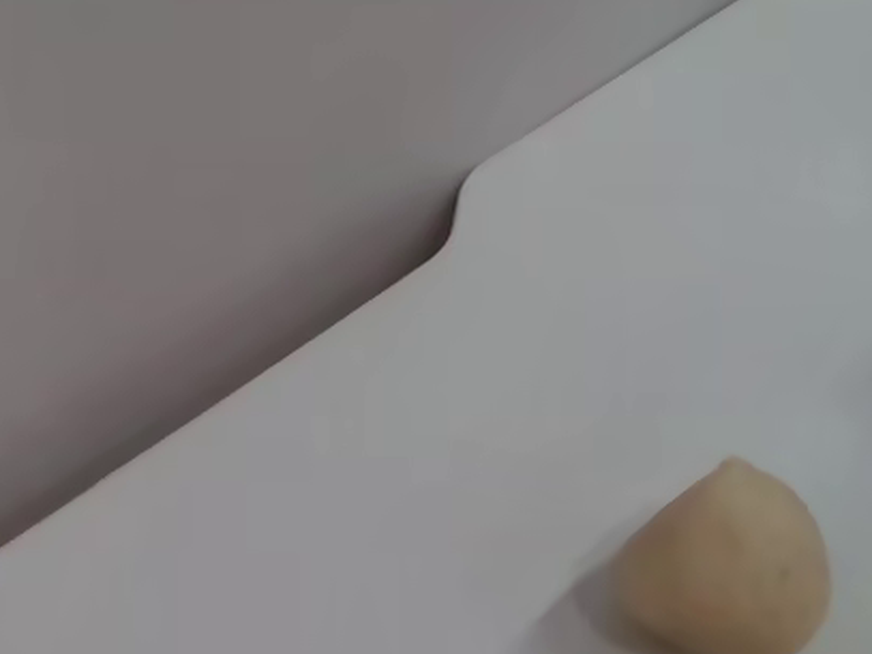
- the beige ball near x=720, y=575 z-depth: 34.0 cm
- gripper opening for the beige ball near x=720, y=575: 5.0 cm
